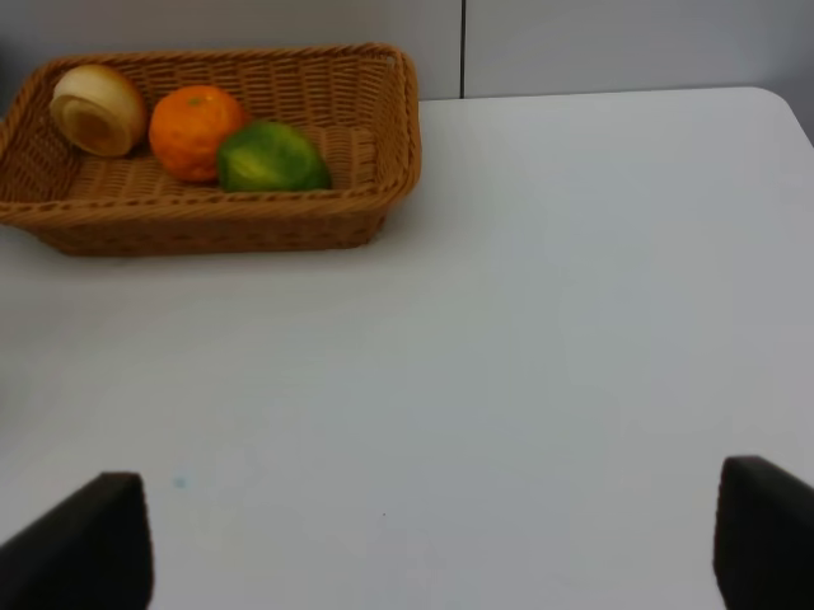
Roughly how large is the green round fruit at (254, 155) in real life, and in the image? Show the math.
Real size ≈ 6.8 cm
Opposite edges: (217, 157), (319, 154)
Apparent size = √((319 - 217)² + (157 - 154)²) = 102 px
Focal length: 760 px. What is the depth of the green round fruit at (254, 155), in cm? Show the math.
Distance from the camera = focal length × real size / apparent size = 760 × 6.8 / 102 = 50.7 cm
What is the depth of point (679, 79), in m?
0.658
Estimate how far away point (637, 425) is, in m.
0.438
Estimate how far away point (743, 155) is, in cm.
60.2
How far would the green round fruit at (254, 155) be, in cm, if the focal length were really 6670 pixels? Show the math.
Distance from the camera = focal length × real size / apparent size = 6670 × 6.8 / 102 = 444.7 cm
